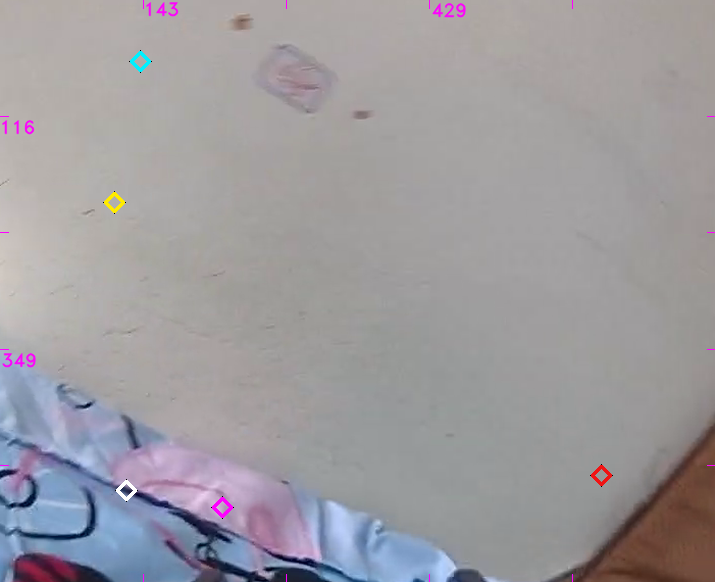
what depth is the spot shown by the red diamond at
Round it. approx. 0.50m
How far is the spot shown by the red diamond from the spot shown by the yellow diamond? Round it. approx. 0.36m
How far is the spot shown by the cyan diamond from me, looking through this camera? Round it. approx. 0.35m
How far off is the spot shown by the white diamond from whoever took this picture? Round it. approx. 0.35m
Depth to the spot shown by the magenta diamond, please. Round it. approx. 0.38m
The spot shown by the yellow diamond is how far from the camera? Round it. approx. 0.37m
